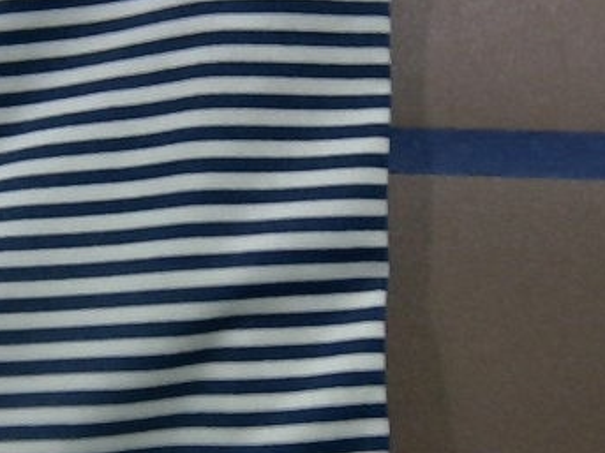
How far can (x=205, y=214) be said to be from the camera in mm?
171

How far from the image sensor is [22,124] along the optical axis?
7.01 inches

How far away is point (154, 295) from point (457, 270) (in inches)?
2.50

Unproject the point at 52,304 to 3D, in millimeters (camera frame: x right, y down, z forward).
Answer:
(-53, 17, 172)

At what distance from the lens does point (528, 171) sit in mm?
172

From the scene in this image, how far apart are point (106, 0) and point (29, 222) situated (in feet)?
0.169

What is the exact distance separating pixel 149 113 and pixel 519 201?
0.080 meters

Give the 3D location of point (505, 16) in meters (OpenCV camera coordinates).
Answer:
(0.043, -0.044, 0.175)

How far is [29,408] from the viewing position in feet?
0.554

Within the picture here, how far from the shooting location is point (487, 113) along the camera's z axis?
0.569 feet

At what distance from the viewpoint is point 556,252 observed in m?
0.171

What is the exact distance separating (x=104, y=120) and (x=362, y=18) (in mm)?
59

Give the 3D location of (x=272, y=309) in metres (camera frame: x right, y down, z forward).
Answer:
(-0.006, 0.017, 0.169)

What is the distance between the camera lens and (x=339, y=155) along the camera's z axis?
17.0 centimetres

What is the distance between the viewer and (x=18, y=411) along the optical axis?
16.9 centimetres

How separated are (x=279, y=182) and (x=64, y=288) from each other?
2.01 inches

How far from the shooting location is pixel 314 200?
6.62 inches

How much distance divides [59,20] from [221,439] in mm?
97
